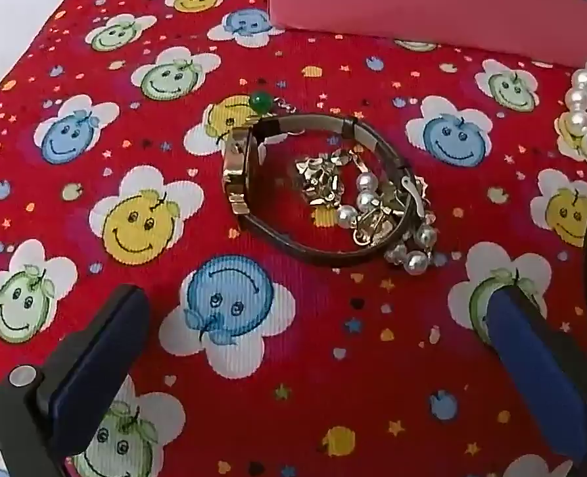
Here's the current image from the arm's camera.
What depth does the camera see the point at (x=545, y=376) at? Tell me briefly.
From the lens, the point at (x=545, y=376) is about 0.076 m away.
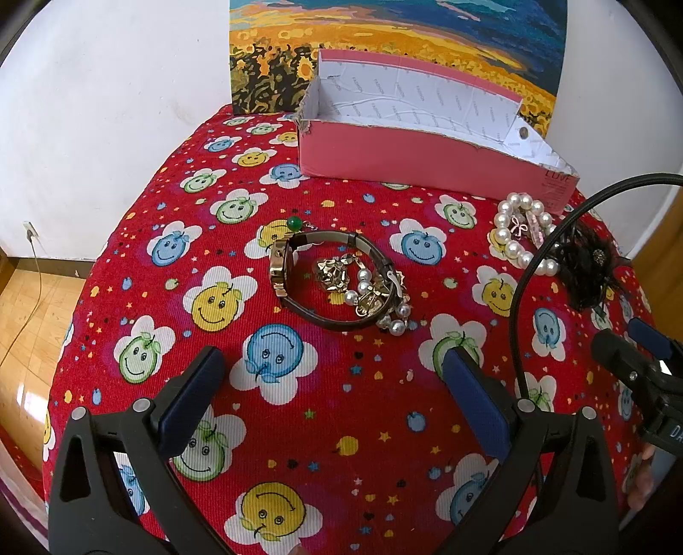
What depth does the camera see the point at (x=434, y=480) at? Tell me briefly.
From the lens, the point at (x=434, y=480) is about 0.080 m away.
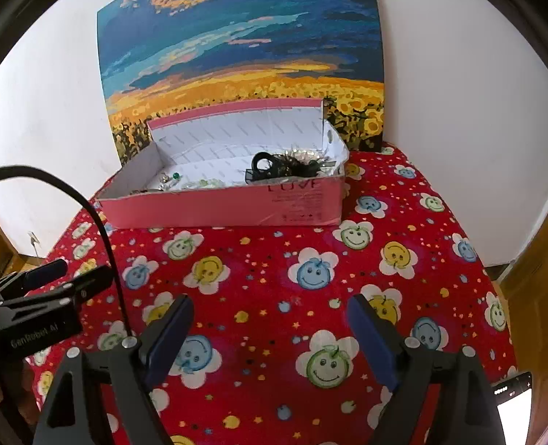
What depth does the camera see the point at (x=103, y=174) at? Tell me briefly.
From the lens, the point at (x=103, y=174) is about 0.464 m away.
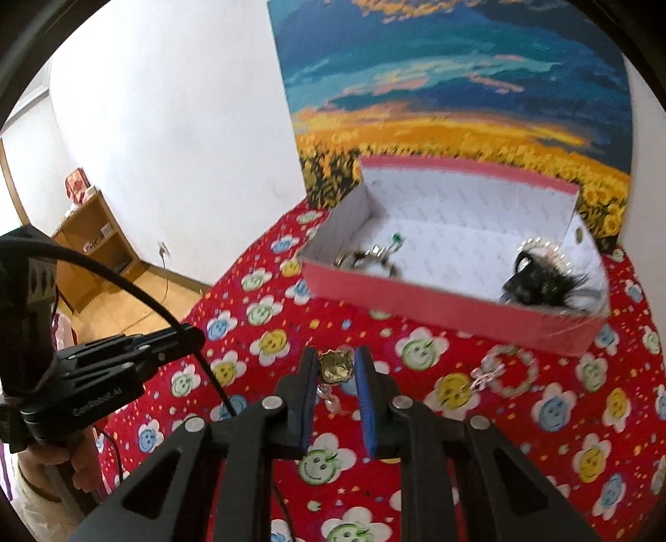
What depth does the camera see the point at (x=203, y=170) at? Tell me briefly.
From the lens, the point at (x=203, y=170) is about 0.608 m away.
